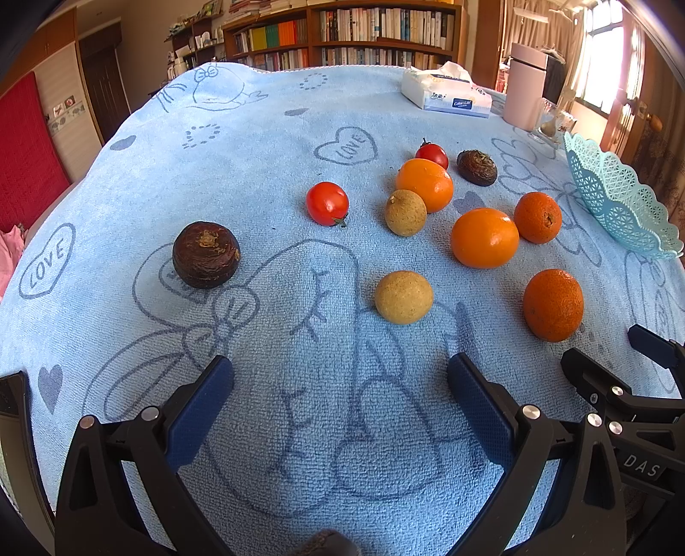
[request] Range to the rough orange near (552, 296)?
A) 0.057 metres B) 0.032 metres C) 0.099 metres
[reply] C) 0.099 metres
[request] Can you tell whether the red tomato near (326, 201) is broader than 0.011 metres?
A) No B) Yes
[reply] B) Yes
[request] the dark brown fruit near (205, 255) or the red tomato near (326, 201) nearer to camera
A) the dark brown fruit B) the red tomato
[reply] A) the dark brown fruit
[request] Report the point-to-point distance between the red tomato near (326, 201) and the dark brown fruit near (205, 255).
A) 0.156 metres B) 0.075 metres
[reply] B) 0.075 metres
